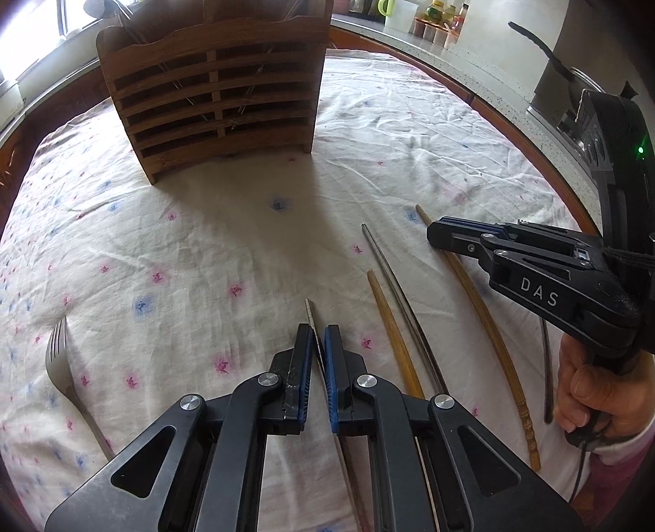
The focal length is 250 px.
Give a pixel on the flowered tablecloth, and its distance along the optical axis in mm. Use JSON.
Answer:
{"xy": [204, 245], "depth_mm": 144}

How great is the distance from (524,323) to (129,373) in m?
0.26

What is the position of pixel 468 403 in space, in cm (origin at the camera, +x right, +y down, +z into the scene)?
(9.0, 7.9, 11.3)

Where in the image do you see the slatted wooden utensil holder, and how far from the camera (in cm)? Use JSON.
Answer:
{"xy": [217, 93], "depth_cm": 12.8}

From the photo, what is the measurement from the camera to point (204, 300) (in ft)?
0.42

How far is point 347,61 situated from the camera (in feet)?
1.17

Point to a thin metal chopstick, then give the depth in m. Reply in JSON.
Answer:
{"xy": [310, 310], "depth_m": 0.132}

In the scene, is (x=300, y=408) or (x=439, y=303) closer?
(x=300, y=408)

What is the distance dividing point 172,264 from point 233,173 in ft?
0.28

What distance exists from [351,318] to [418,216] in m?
0.10

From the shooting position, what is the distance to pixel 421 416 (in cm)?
6.0

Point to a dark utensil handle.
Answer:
(547, 368)

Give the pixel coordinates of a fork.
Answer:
(61, 368)

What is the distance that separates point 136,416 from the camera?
0.09 m

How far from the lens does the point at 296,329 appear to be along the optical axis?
0.13 metres

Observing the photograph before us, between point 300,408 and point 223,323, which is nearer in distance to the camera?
point 300,408

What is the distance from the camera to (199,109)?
133 millimetres

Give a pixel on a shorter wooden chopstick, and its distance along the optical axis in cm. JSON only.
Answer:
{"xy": [391, 327], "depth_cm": 13.1}

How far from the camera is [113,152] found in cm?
18.5

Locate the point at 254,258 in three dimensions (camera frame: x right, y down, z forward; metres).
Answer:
(-0.035, -0.006, 0.143)

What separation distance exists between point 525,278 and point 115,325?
218 mm

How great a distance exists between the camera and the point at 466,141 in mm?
250
